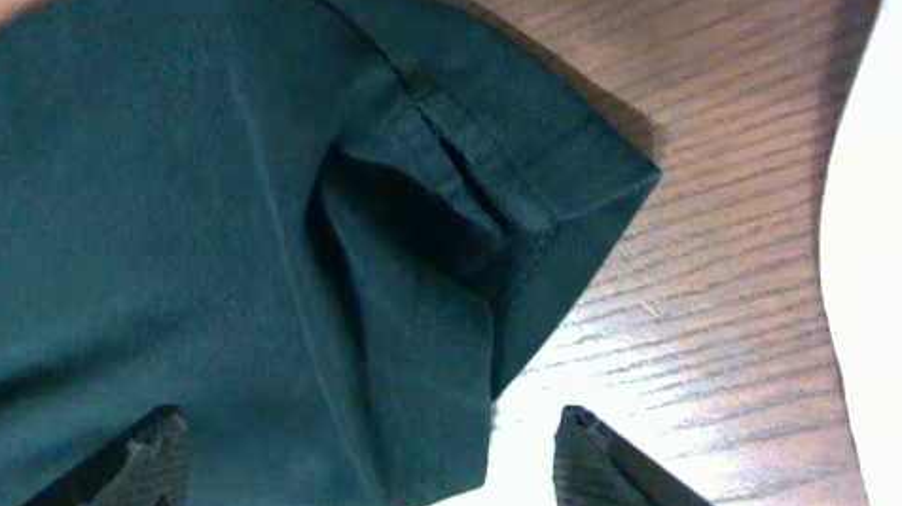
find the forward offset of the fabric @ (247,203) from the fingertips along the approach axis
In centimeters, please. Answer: around 8.8 cm
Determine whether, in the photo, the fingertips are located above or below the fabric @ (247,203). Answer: below
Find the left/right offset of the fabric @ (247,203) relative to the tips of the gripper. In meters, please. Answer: 0.035 m left
